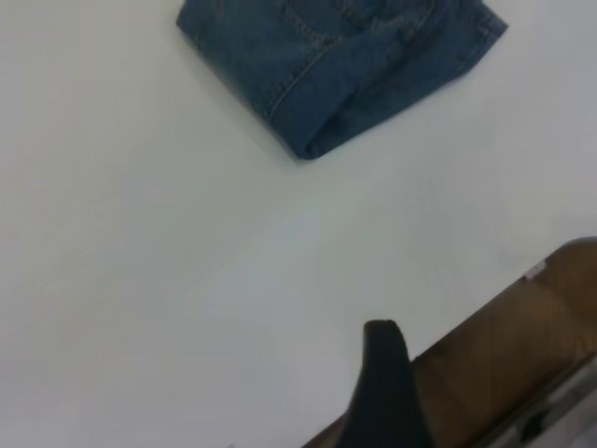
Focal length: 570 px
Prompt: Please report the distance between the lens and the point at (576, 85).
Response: 59.6 centimetres

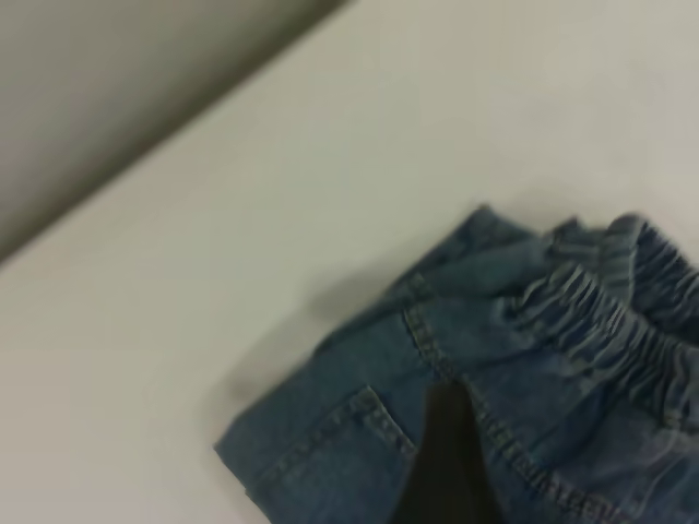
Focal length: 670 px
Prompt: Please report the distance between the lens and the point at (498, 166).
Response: 47.2 centimetres

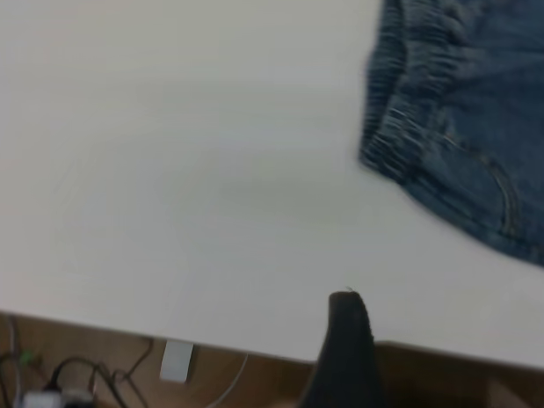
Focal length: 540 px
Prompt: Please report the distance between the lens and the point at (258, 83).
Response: 49.5 centimetres

